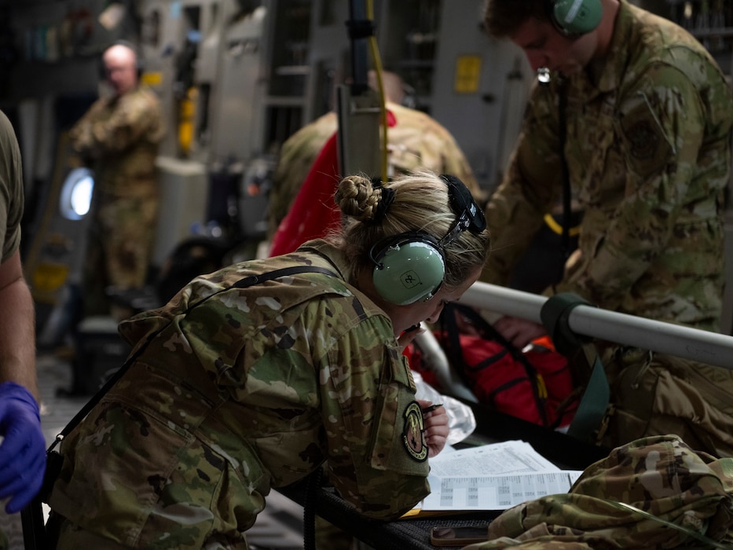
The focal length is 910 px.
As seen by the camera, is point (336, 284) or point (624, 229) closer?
point (336, 284)

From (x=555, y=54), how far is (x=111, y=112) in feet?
15.6

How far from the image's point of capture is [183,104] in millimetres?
7045

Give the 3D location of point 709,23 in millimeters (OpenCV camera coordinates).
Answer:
(1293, -945, 3427)

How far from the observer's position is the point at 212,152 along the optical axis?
659 centimetres

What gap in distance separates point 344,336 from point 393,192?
28 centimetres

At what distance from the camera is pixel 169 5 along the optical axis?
7092 mm

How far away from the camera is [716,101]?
6.96 feet

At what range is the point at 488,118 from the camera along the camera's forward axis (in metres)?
4.24

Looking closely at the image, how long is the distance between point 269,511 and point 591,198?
184cm

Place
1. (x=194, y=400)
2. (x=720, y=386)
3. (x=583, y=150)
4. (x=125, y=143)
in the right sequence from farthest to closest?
(x=125, y=143), (x=583, y=150), (x=720, y=386), (x=194, y=400)

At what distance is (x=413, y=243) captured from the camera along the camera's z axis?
4.75 feet

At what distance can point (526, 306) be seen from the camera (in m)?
2.07

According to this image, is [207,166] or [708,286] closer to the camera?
[708,286]

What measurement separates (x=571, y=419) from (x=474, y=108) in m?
2.43

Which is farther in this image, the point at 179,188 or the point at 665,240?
the point at 179,188

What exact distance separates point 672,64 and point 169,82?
5.59 metres

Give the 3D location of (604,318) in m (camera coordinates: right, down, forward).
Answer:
(0.49, 0.09, 1.87)

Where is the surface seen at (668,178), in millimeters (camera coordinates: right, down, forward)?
(681, -217, 2048)

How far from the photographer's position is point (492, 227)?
2.63 metres

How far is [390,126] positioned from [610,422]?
1.30m

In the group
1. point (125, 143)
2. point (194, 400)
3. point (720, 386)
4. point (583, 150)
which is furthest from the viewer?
point (125, 143)

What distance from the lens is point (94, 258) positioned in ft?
21.6
